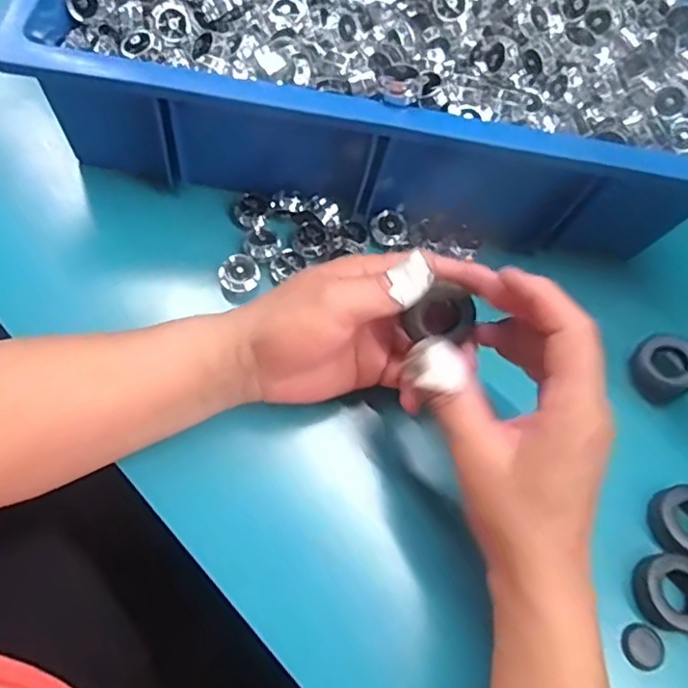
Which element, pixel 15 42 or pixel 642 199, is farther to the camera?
pixel 642 199

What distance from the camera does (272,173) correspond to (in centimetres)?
42.7

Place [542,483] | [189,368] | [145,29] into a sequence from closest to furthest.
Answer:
[542,483] < [189,368] < [145,29]

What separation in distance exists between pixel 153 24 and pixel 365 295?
23.5 cm

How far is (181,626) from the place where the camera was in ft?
1.768

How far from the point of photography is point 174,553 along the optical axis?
561 millimetres

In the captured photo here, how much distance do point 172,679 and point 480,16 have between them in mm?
556

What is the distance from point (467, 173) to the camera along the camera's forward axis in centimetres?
37.2

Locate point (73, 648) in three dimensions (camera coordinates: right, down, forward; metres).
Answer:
(-0.222, 0.245, 0.514)

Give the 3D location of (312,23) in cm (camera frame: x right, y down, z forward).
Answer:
(-2.2, -21.6, 39.3)

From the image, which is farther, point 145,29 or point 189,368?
point 145,29

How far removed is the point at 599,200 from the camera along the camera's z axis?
378 mm

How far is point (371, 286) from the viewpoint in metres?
0.310

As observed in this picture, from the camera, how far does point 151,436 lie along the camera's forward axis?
33.4 cm

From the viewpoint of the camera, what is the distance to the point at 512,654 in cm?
29.4

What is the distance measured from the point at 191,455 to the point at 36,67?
0.238 meters

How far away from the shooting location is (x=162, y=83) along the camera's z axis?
1.047ft

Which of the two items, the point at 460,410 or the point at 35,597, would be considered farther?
the point at 35,597

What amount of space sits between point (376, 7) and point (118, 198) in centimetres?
23.1

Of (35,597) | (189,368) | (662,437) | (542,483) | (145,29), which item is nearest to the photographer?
(542,483)

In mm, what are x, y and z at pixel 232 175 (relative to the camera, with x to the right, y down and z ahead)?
(-79, -119, 420)

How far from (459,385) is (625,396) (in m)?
0.178

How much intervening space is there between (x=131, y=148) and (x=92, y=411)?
0.180 m
